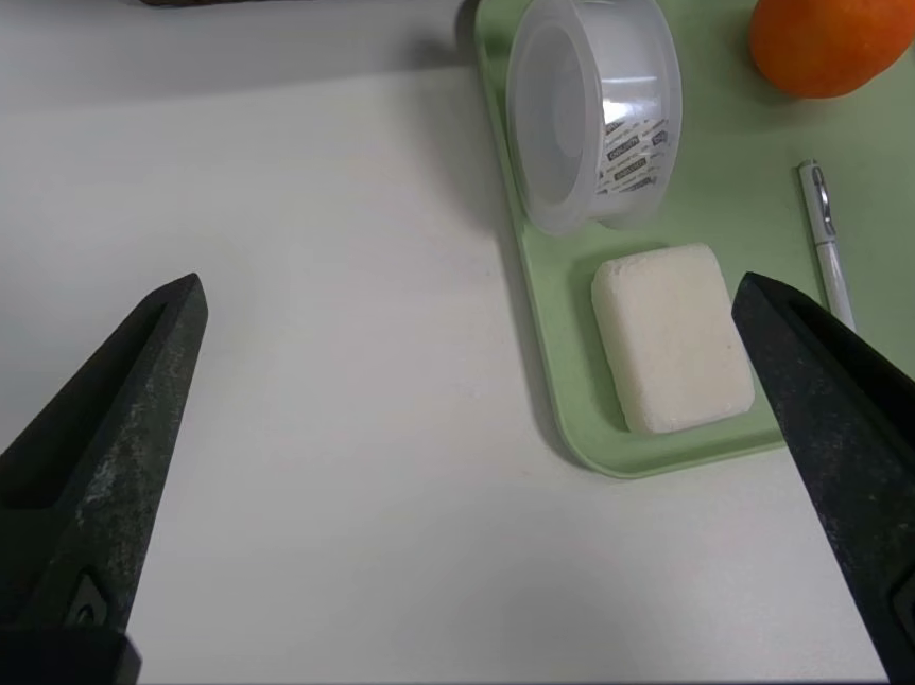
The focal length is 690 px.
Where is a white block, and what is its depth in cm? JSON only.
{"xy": [662, 303], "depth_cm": 32.2}
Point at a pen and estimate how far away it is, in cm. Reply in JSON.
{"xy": [809, 171], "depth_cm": 36.8}
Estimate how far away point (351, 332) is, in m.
0.332
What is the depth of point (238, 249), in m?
0.332
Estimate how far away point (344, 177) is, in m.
0.345
